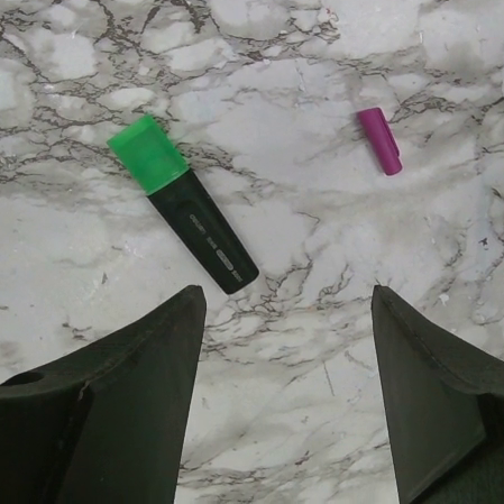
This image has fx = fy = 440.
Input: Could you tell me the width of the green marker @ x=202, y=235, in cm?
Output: Somewhere near 2.7 centimeters.
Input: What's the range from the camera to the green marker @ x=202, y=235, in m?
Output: Roughly 0.240 meters.
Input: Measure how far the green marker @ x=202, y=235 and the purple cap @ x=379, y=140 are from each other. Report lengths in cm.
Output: That's roughly 11.3 centimeters.
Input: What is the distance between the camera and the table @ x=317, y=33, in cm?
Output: Depth: 23.7 centimeters.
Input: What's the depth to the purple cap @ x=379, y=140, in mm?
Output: Roughly 252 millimeters from the viewpoint.
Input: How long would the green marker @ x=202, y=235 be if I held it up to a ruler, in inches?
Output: About 4.1 inches, I think.
